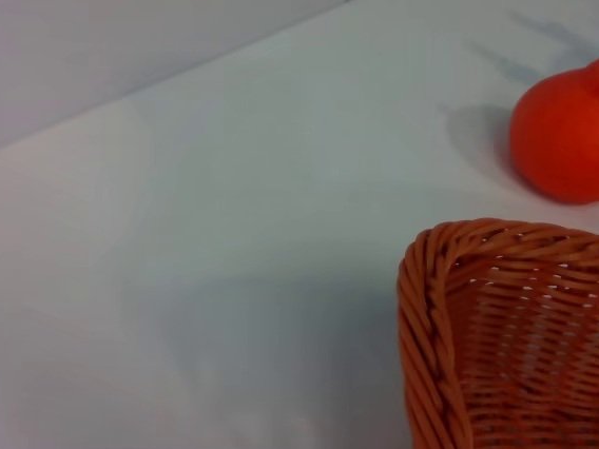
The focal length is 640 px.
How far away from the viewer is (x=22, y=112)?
353mm

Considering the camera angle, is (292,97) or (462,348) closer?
(462,348)

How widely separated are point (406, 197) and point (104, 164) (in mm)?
177

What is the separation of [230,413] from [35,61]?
0.207 meters

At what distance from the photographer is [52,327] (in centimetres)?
29.8

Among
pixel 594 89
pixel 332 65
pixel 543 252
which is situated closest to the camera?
pixel 543 252

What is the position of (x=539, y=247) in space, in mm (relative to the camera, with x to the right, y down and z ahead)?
(103, 10, 282)

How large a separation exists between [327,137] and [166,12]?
0.122 metres

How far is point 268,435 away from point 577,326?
14.9 centimetres

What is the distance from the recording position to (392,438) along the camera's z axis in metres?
0.296

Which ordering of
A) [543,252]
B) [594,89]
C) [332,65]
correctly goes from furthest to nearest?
[332,65], [594,89], [543,252]

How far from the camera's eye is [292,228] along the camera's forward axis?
0.359 m

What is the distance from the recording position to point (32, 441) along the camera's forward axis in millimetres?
265

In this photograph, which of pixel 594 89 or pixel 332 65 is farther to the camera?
pixel 332 65

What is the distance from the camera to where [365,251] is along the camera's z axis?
35.7cm

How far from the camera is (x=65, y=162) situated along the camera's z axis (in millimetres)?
360

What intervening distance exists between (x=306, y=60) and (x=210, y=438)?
27.5 centimetres

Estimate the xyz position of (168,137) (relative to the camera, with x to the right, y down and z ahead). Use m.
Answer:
(-0.079, -0.052, 0.385)

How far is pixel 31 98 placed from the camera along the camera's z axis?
0.352 m

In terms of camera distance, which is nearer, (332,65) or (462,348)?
(462,348)

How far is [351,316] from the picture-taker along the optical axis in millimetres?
331

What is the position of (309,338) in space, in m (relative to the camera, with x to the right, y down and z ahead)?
(0.005, 0.057, 0.318)

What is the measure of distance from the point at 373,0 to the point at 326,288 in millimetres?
276
